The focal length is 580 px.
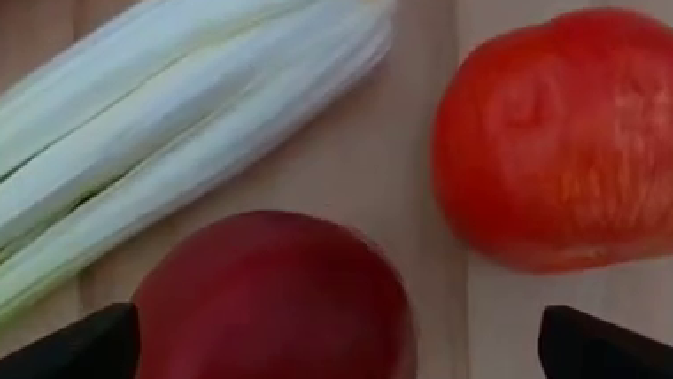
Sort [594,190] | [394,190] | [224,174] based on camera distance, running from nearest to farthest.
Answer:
[594,190] < [224,174] < [394,190]

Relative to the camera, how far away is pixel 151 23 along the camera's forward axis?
0.548 feet

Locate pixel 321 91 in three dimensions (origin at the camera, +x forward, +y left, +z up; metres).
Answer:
(0.174, 0.005, 0.029)

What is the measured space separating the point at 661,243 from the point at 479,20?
10.5cm

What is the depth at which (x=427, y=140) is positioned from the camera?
20.6 cm

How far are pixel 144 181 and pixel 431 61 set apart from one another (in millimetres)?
108

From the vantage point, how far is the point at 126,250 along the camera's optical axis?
0.650ft

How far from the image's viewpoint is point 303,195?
0.664 feet

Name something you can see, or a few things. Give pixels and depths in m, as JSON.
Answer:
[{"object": "leek", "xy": [66, 162], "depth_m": 0.167}, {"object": "dark red pomegranate", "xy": [270, 356], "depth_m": 0.137}, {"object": "orange-red tomato", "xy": [588, 135], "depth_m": 0.135}]

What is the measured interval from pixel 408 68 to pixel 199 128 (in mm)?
81

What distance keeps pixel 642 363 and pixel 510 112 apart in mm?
76

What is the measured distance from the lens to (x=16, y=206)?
166mm

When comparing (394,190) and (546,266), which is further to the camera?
(394,190)

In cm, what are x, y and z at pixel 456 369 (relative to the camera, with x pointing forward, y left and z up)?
(19.6, -4.1, -6.2)

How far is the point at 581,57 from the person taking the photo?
0.468ft

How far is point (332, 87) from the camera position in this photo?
175 millimetres

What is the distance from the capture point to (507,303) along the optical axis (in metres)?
0.200
